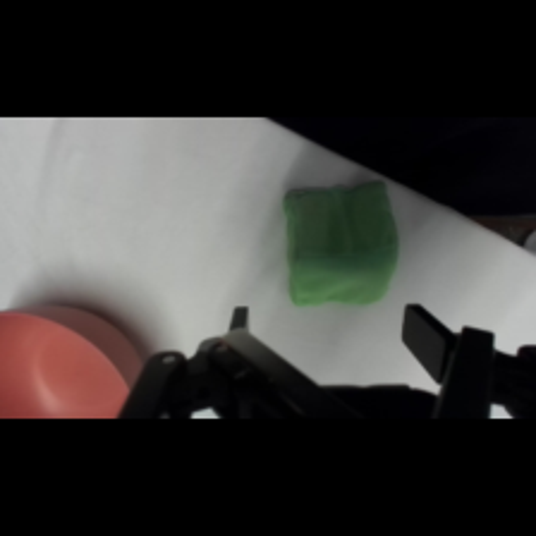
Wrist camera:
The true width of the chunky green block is 0.08 metres.
